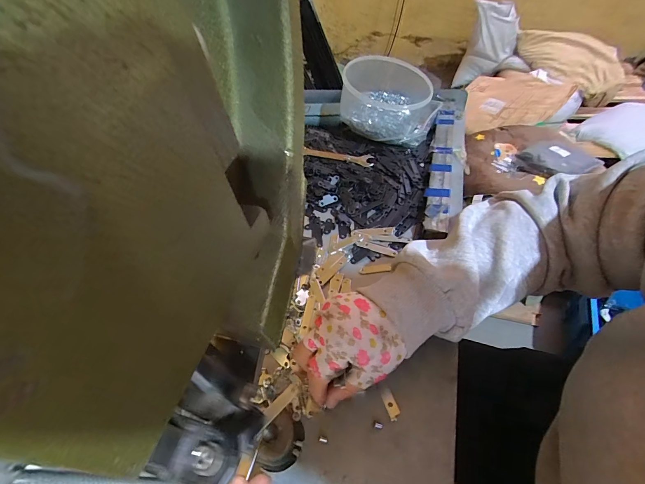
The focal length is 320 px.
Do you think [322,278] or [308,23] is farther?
[308,23]

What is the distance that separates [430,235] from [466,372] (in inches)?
7.98

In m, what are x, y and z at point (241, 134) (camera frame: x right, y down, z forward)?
(-0.037, -0.050, 0.146)

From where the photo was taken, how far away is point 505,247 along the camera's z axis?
0.947 feet

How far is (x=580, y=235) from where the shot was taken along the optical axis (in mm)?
278

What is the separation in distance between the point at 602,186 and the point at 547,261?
77 mm

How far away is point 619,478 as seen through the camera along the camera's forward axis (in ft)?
0.69

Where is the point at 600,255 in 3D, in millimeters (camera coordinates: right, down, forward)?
(243, 12, 278)

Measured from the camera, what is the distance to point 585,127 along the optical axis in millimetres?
1564

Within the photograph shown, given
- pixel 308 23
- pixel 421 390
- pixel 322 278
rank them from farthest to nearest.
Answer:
1. pixel 308 23
2. pixel 322 278
3. pixel 421 390

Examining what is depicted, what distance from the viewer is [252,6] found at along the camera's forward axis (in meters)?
0.13

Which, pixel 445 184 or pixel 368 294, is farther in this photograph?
pixel 445 184

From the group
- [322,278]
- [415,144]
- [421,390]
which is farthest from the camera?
[415,144]

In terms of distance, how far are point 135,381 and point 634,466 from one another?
11.64 inches

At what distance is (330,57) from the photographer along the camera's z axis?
67.12 inches

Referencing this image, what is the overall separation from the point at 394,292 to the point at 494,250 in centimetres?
10.5

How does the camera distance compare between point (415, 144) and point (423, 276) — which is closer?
point (423, 276)

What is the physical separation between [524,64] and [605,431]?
7.066 ft

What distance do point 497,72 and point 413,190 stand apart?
198.4 centimetres

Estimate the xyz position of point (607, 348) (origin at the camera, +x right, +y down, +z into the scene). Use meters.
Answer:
(0.231, 0.086, 0.258)

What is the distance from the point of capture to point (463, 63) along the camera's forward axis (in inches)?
80.85

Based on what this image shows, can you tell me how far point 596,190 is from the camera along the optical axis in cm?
27.7

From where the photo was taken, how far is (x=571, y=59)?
67.92 inches
